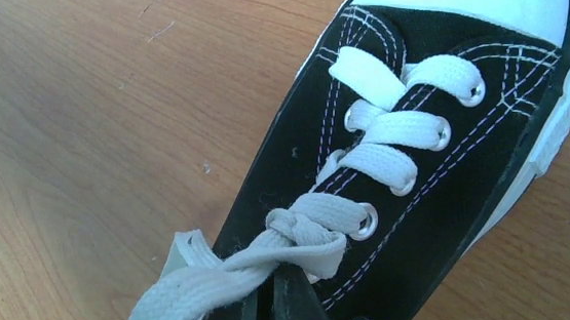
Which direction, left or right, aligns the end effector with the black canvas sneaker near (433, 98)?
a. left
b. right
b
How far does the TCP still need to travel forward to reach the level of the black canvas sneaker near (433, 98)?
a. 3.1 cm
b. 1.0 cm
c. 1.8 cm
a
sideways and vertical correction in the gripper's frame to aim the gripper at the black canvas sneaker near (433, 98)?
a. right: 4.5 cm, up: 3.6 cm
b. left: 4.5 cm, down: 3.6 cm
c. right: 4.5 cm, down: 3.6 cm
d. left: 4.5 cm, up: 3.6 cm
a
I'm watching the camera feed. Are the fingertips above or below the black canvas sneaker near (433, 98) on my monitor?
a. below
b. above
a
